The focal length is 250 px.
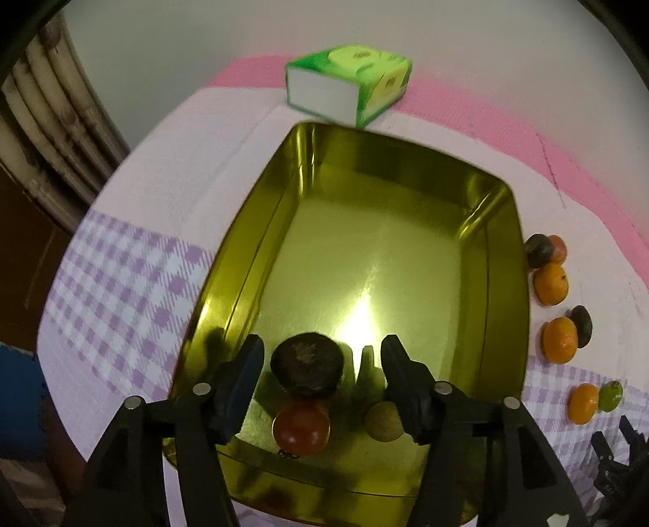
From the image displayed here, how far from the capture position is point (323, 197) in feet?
0.618

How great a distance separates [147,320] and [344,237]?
16.0cm

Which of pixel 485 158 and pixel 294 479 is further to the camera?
pixel 485 158

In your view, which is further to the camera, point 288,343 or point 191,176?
point 191,176

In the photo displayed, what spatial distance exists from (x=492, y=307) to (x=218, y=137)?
0.992ft

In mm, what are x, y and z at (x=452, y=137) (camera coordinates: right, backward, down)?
(152, -233, -163)

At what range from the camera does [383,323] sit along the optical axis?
0.508ft

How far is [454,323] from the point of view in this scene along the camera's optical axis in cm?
15.5

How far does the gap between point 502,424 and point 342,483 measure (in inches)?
4.44

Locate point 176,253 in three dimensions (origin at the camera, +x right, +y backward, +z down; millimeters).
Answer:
(-114, -170, -18)

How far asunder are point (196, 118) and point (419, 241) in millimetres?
300

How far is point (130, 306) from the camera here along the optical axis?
0.506 ft

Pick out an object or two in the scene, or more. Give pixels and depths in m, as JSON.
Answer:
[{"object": "tan fruit", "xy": [383, 420], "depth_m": 0.115}, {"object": "dark brown fruit", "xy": [306, 370], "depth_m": 0.120}, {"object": "green tissue pack", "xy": [349, 83], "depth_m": 0.179}, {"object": "gold tin", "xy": [507, 211], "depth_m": 0.150}, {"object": "red fruit", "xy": [301, 427], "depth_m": 0.110}]

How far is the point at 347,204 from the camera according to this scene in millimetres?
186

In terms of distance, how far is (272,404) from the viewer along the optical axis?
0.135 m

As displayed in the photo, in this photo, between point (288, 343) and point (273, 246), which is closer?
point (288, 343)

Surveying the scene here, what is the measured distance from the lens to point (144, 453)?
0.044 metres

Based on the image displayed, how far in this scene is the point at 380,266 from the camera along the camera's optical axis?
0.168 meters
